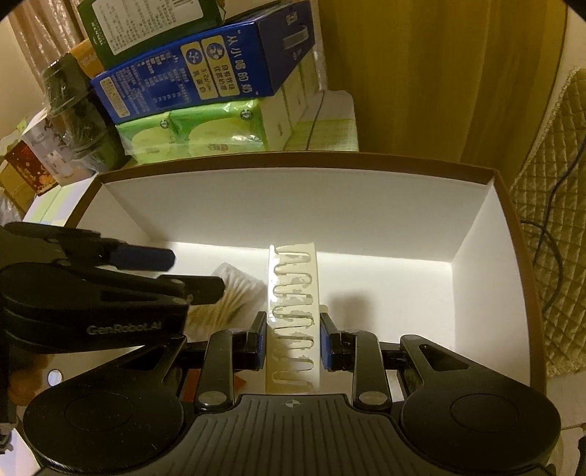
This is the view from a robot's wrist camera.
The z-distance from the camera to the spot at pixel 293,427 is 4.9 cm.
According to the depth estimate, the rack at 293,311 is 12.3 cm from the camera.
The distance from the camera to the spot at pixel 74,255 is 13.2 cm.
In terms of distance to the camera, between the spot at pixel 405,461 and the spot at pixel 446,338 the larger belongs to the spot at pixel 446,338.
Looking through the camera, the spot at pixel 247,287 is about 22.8 cm away.
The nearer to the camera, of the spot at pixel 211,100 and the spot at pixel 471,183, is the spot at pixel 471,183.
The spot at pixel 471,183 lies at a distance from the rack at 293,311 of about 13.7 cm.
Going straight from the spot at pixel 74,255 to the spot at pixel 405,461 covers 18.7 cm.
